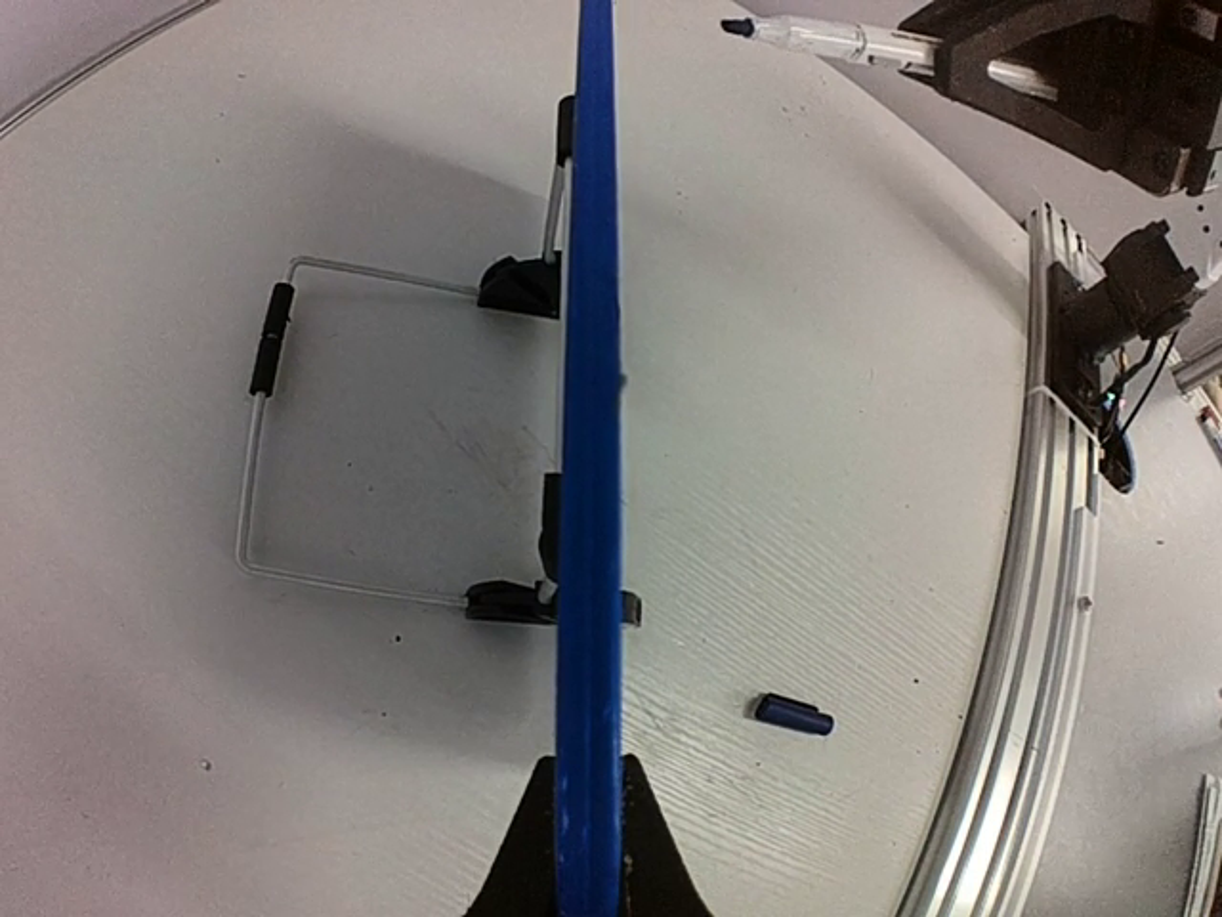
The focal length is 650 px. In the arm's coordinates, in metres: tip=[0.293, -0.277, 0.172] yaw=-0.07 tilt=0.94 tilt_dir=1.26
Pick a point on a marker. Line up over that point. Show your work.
Marker: pixel (871, 46)
Where the gripper would land: (465, 752)
Gap right in the image ~ 0.048 m
Gap up in the image ~ 0.141 m
Image right, in the arm's axes = (cos(yaw), sin(yaw)) = (cos(-0.07), sin(-0.07)) = (0.998, -0.070)
Image up, in the arm's axes = (-sin(yaw), cos(yaw)) = (0.070, 0.998)
Move = gap right * image right + gap up * image up = 0.048 * (0.998, -0.070) + 0.141 * (0.070, 0.998) = (0.058, 0.137) m
Target = tip + move = (0.293, -0.277) + (0.058, 0.137) = (0.351, -0.140) m
Length of the move = sqrt(0.058**2 + 0.137**2) = 0.149 m
Lined up to begin with (within 0.02 m)? 0.149 >= 0.02, so no
